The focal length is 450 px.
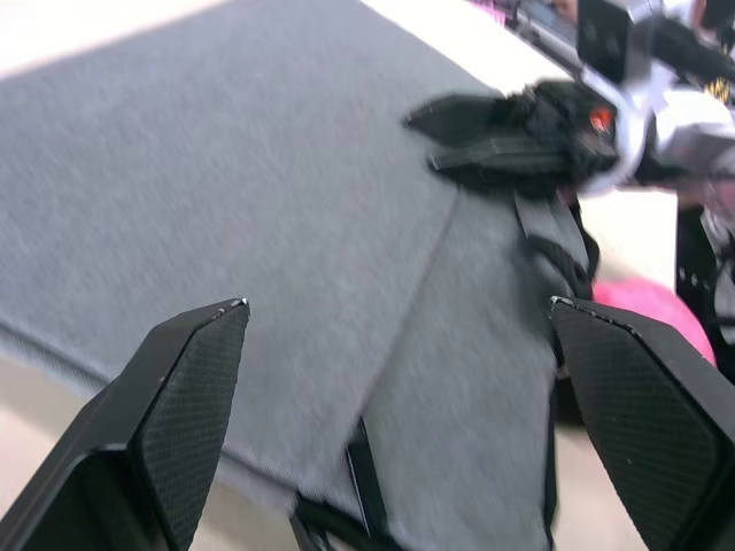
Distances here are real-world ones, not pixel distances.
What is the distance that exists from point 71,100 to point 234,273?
0.104 metres

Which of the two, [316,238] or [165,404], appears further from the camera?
[316,238]

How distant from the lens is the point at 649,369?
6.9 centimetres

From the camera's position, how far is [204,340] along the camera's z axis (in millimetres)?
77

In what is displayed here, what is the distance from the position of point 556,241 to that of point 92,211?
20.2 cm

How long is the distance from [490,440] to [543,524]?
0.102 feet

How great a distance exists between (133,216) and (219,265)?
3.4 cm

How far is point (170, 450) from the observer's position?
6.4cm

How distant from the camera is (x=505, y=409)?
166 millimetres

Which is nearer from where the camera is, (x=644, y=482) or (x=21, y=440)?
(x=644, y=482)

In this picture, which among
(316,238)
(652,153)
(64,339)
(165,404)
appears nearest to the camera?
(165,404)

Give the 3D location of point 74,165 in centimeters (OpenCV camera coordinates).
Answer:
(-10.3, -3.9, 16.0)

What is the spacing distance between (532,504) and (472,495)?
0.96 inches

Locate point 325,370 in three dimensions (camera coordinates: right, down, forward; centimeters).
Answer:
(-1.2, 3.0, 14.4)

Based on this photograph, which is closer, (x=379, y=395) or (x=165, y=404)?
(x=165, y=404)

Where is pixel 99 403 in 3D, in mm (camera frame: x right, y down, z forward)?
(-36, 18, 62)

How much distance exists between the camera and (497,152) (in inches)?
8.82

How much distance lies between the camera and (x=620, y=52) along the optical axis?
214 mm

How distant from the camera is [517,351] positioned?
18.4 cm

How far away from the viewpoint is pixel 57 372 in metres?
0.123

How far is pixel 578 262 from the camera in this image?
0.224 metres

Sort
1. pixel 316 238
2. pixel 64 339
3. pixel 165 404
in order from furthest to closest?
1. pixel 316 238
2. pixel 64 339
3. pixel 165 404

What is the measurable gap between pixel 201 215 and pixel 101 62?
10.0cm
